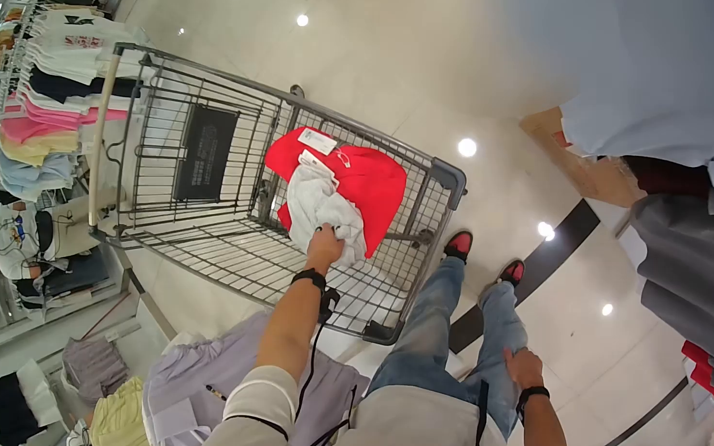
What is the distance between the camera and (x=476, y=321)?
3.977 ft

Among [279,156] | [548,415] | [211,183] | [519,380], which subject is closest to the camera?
[548,415]

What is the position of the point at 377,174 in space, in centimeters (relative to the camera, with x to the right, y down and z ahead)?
(5.3, -12.4, 74.6)

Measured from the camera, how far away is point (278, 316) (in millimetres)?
406

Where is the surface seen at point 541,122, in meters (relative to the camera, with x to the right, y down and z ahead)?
(0.567, -0.312, 0.752)

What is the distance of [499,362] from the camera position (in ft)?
1.929

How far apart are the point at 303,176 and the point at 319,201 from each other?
3.51 inches

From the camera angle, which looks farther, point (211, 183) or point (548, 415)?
point (211, 183)

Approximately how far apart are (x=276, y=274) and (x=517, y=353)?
0.604 metres

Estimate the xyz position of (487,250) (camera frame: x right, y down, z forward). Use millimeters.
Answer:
(539, 117, 1139)

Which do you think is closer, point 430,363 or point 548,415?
point 548,415

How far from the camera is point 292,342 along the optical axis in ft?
1.241

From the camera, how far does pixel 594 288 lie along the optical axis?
925 millimetres

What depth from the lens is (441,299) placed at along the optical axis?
883 mm

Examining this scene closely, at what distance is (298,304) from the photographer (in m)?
0.429

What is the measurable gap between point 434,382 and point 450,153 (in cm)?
92.5

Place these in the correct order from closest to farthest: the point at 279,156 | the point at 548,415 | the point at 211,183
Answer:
1. the point at 548,415
2. the point at 211,183
3. the point at 279,156

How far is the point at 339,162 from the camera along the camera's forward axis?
762 millimetres

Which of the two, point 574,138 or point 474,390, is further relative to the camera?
point 474,390

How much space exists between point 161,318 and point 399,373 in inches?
82.45

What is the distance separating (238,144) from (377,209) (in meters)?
0.434

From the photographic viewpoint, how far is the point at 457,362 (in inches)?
44.92

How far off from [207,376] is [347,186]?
595 millimetres
